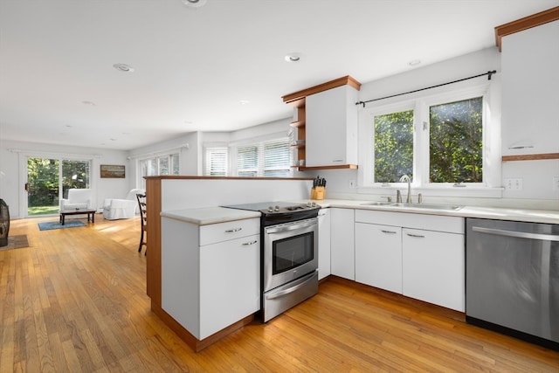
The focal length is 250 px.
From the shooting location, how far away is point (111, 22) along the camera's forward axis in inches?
79.7

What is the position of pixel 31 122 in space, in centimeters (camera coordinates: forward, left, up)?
(529, 521, 134)

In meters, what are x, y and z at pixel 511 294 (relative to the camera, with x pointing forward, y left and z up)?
(1.78, -1.64, -0.76)

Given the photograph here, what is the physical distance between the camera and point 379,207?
7.91 feet

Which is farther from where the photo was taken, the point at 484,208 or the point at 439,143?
the point at 439,143

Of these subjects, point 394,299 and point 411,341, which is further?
point 394,299

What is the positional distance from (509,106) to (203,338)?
9.55 ft

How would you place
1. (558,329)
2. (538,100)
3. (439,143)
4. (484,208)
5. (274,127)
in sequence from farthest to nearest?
(274,127), (439,143), (484,208), (538,100), (558,329)

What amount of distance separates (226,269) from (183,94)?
2.96 meters

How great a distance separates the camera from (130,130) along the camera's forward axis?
20.3 ft

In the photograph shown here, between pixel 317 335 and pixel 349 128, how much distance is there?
89.9 inches

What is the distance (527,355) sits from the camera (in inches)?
64.2

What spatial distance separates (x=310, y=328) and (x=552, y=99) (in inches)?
98.6

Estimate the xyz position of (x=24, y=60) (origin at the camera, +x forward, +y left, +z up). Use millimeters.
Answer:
(2641, 2662, 1315)

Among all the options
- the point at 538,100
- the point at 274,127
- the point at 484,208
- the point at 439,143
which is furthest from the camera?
the point at 274,127

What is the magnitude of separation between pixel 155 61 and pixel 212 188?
1.59 meters

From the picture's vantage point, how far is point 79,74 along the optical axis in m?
3.01

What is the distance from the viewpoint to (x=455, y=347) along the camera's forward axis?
1.72 m

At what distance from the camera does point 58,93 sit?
11.8ft

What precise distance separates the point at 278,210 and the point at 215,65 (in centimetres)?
184

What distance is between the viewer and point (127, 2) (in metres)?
1.79

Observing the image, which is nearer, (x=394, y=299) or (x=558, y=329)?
(x=558, y=329)

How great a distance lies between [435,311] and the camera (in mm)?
2182
